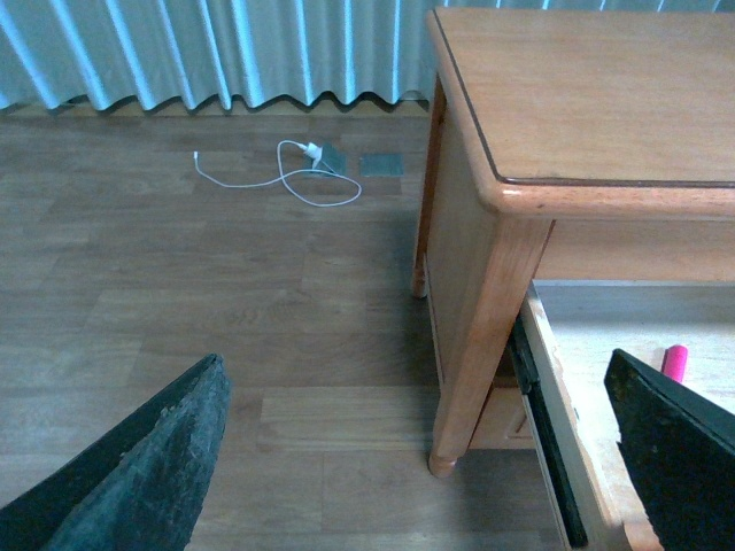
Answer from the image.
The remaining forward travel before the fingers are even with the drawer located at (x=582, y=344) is 10.7 in.
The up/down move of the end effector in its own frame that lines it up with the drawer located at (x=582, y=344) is 8.1 in down.
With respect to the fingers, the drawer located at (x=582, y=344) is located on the right.
